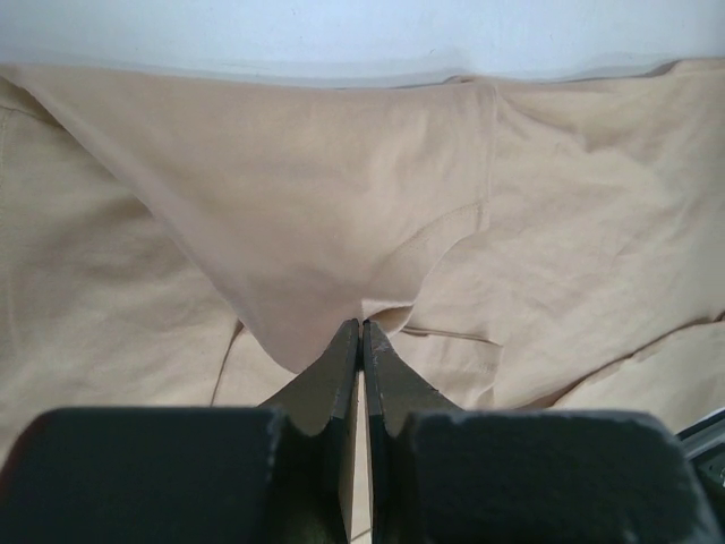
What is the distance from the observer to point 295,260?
222 millimetres

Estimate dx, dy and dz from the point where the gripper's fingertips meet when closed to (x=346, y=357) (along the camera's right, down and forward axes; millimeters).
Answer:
(-3, 2, -43)

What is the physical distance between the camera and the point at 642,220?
359 millimetres

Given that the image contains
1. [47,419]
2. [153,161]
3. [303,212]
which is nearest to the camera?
[47,419]

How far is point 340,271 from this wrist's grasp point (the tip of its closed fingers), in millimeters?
89

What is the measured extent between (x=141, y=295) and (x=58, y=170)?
0.058 m

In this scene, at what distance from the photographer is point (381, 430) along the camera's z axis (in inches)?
1.54

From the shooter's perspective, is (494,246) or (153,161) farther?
(494,246)

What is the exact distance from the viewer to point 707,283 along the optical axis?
43.6 centimetres

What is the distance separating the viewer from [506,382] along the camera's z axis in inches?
12.73

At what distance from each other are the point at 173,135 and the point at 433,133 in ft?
0.428

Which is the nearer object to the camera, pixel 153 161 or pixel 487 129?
pixel 153 161

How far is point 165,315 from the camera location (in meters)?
0.200

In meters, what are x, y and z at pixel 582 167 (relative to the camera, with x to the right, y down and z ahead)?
(0.152, -0.078, 0.308)

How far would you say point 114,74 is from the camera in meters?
0.171

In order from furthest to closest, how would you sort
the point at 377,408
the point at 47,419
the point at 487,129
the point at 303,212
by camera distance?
the point at 487,129 → the point at 303,212 → the point at 377,408 → the point at 47,419

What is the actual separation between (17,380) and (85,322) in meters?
0.033

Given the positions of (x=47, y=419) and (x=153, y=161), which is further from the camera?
(x=153, y=161)

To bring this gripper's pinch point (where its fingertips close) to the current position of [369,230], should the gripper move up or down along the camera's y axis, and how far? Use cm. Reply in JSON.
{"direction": "up", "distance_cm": 4.3}

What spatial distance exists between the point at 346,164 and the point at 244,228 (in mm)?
59

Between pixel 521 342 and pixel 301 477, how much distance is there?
30.2cm

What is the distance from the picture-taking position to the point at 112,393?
19.6cm

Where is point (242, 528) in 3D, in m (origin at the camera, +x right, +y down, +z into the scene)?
(-0.008, 0.016, 0.028)

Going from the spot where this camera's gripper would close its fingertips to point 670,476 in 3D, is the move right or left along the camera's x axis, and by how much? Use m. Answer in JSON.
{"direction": "right", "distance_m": 0.023}

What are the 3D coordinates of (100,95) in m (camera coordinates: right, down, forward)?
(-0.102, -0.071, 0.170)

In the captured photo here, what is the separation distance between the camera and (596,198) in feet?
1.062

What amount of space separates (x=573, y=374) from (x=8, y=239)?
37.6 cm
